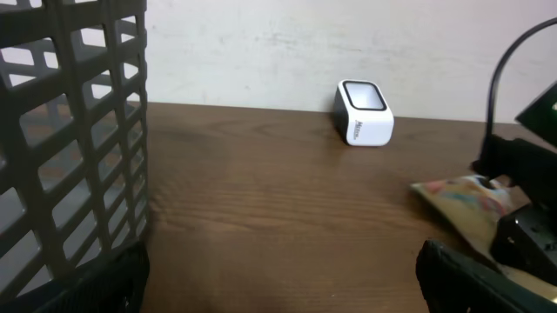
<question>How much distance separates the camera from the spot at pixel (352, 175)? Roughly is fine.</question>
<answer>43 cm.</answer>
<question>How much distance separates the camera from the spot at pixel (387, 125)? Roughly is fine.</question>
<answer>49 cm.</answer>
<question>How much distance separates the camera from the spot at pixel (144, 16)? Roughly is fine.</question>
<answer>18 cm.</answer>
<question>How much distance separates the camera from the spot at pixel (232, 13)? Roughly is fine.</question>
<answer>49 cm.</answer>
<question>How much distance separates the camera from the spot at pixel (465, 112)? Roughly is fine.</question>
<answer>65 cm.</answer>
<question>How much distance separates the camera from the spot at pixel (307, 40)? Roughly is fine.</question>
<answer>53 cm.</answer>
